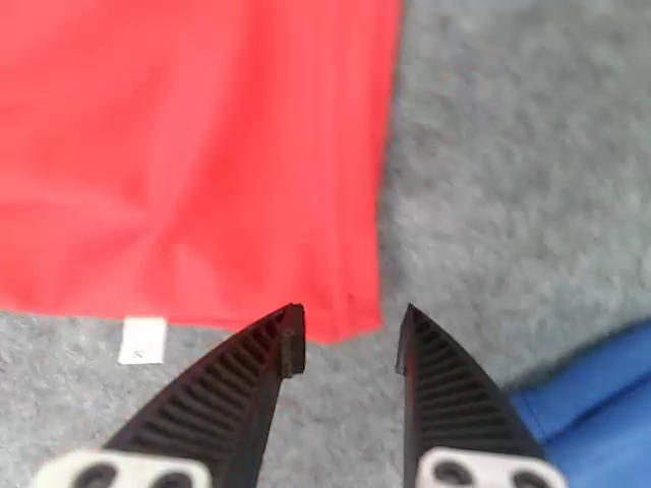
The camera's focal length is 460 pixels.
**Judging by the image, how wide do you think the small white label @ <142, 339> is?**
About 18 mm.

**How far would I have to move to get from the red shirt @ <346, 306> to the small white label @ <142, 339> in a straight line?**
About 85 mm.

